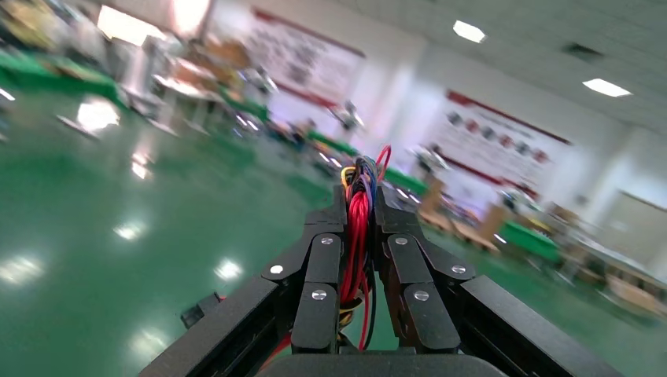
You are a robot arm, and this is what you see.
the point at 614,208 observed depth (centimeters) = 462.9
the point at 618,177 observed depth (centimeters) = 459.8
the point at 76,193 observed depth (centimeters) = 242.2
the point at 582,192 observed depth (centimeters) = 470.1
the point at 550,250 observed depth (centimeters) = 412.8
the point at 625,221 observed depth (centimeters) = 461.3
